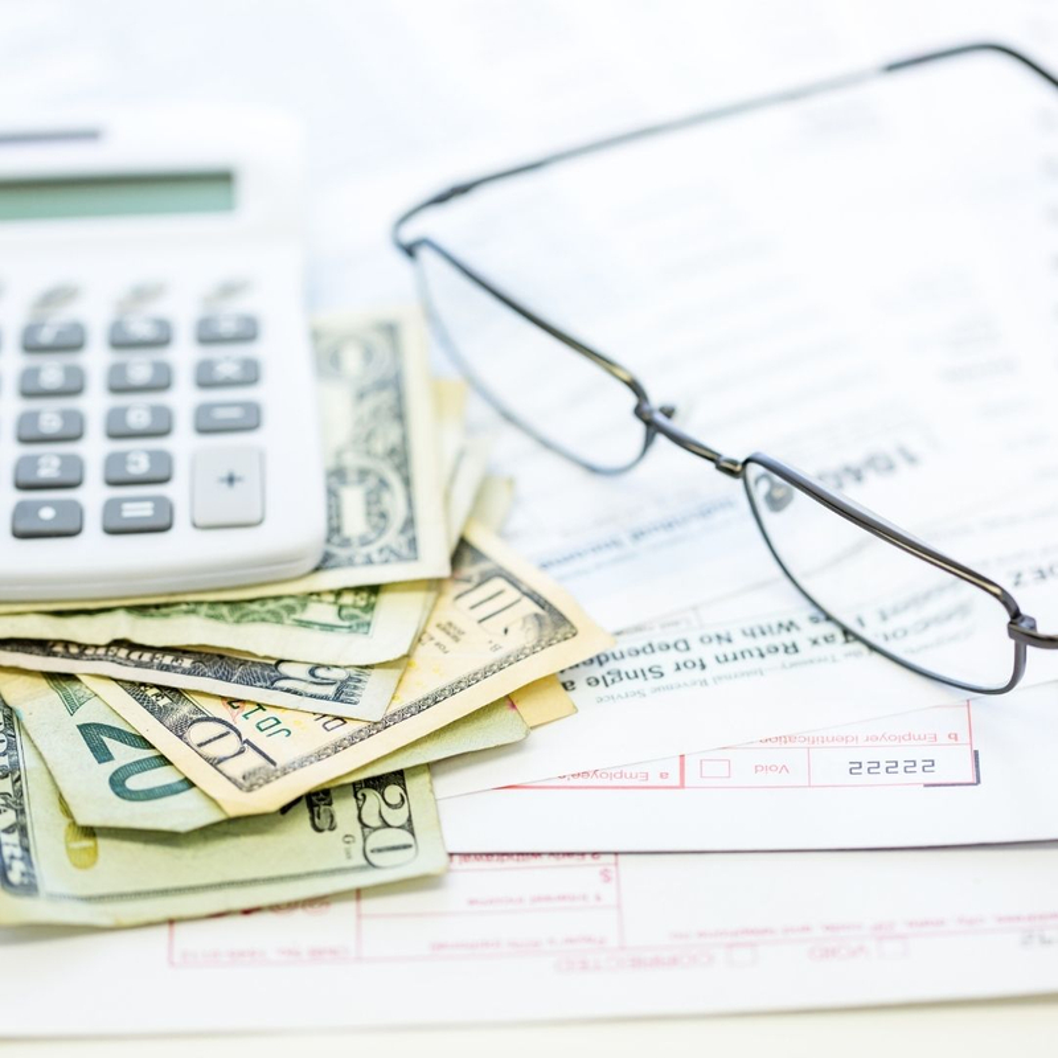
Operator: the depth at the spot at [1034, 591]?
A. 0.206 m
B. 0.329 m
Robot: B.
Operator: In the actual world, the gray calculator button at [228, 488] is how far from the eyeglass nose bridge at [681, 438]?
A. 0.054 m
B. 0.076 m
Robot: B.
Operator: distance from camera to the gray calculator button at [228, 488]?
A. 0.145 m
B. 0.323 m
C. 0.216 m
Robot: B.
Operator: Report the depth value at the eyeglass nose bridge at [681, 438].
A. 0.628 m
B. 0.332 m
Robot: B.
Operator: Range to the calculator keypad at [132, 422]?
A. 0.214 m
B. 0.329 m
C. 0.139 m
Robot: B.
